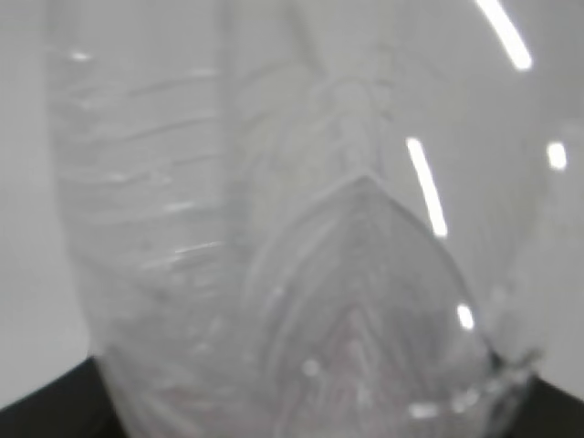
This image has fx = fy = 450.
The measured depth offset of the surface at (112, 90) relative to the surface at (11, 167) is 6.6 cm.
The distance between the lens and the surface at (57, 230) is 41.7 cm.
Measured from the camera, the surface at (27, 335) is 40.2 cm away.
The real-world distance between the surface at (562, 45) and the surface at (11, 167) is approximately 48.0 cm.
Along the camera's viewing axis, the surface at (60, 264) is 42.6 cm out.
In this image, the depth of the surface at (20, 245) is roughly 38.2 cm.
